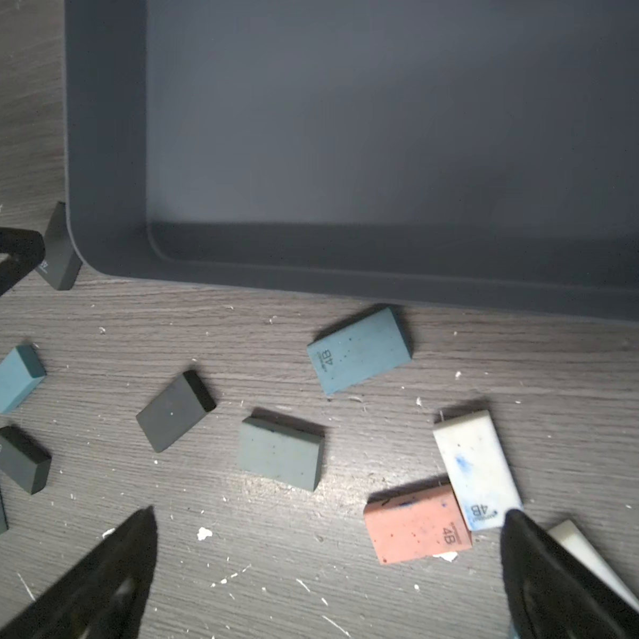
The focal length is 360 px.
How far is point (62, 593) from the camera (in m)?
0.070
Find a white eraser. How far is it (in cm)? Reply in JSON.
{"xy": [571, 531], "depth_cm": 15.0}
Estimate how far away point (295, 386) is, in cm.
18.8
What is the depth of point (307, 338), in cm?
18.4
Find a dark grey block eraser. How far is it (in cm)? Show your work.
Pixel: (20, 458)
Edge pixels: (6, 474), (34, 441)
Size in pixels = sqrt((34 - 6)^2 + (474 - 441)^2) = 43 px
Physical size ≈ 3.0 cm
Depth = focal length * physical size / size in pixels = 360 * 3.0 / 43 = 25.1 cm
